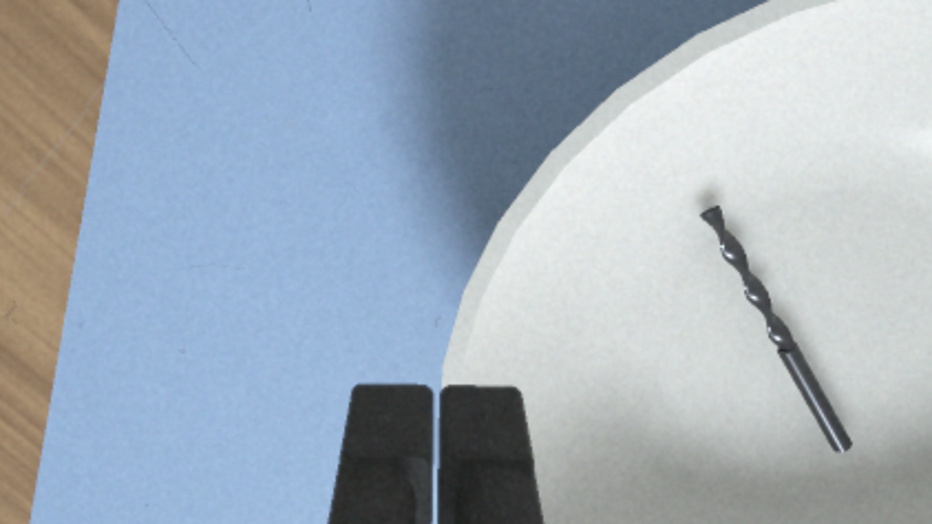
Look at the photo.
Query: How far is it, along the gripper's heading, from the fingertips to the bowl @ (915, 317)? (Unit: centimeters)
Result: Estimated 5.7 centimeters.
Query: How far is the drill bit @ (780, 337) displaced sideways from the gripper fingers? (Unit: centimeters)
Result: Estimate: 6.7 centimeters to the right.
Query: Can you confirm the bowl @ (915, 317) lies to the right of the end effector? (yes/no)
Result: yes
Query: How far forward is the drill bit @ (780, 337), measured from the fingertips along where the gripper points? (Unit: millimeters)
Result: About 54 millimeters.
